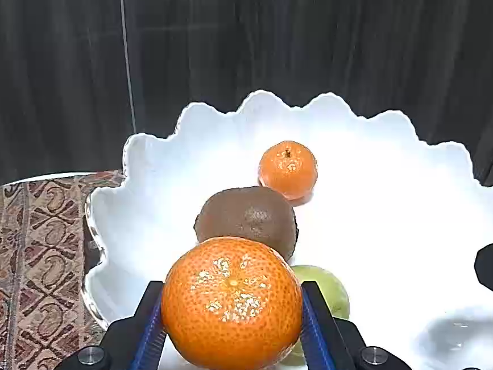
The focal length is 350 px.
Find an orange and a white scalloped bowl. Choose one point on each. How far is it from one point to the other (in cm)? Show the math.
Orange: pixel (231, 303), depth ≈ 9.2 cm
White scalloped bowl: pixel (398, 216), depth ≈ 25.9 cm
Difference in the image plane ≈ 13.5 cm
Depth difference = 25.9 − 9.2 = 16.7 cm
Straight-line distance = √(difference in the image plane² + depth difference²) = √(13.5² + 16.7²) = 21.5 cm
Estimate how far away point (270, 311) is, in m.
0.09
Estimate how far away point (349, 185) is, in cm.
28.3
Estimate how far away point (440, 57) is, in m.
0.42
